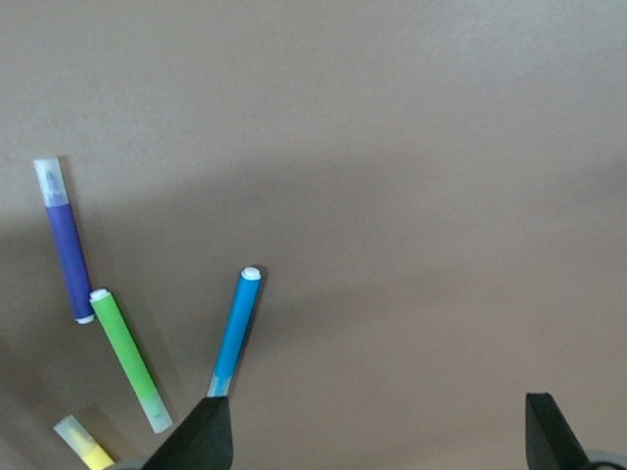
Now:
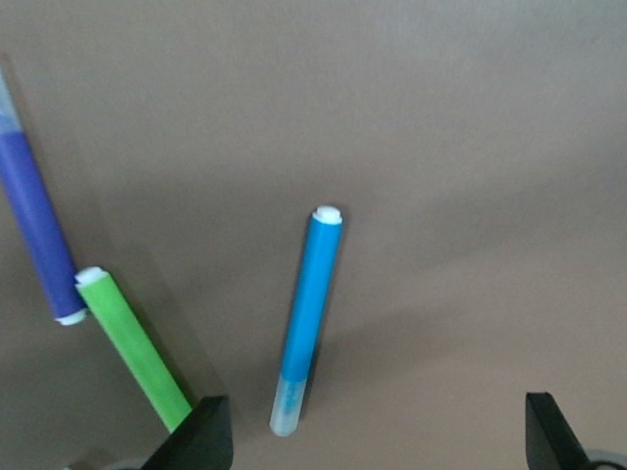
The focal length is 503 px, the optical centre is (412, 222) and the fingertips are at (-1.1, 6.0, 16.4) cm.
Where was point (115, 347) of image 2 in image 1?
[109, 340]
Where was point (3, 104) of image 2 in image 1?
[59, 187]
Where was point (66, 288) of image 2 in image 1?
[83, 300]
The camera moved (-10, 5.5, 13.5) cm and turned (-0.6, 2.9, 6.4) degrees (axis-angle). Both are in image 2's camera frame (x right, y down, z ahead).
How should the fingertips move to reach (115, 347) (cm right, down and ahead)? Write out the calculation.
Match in image 1: (109, 340)
Lens distortion: small, but there's too little parallax to triangulate reliably
Estimated depth ≈ 26.7 cm
Right of the camera = (x - centre x) × depth / focal length = (115 - 412) × 26.7 / 503 = -15.8 cm
Down from the camera = (y - centre y) × depth / focal length = (347 - 222) × 26.7 / 503 = 6.6 cm
From the fingertips = (right, down, depth) - fingertips = (-15.8, 6.6, 26.7) - (-1.1, 6.0, 16.4) = (-14.7, 0.6, 10.3) cm
Between the fingers? no
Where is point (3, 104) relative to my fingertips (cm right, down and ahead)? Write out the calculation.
Match in image 1: (59, 187)
Lens distortion: small
With the camera's turn undone = (59, 187) rotated by (0.6, -2.9, -6.4) degrees = (17, 223)
Parallax in y = 223 - 104 = 119 px
Pixels from centre = 223 - 222 = 1 px
Depth = (focal length × move down - pixels from centre × move ahead) / parallax = (503 × 5.5 - 1 × 13.5) / 119 = (2766.5 - 13.5) / 119 = 2753 / 119 = 23.1 cm
Right of the camera ≈ -19.0 cm
Down from the camera ≈ -5.5 cm
From the fingertips = (right, down, depth) - fingertips = (-19.0, -5.5, 23.1) - (-1.1, 6.0, 16.4) = (-17.9, -11.5, 6.7) cm
Between the fingers? no
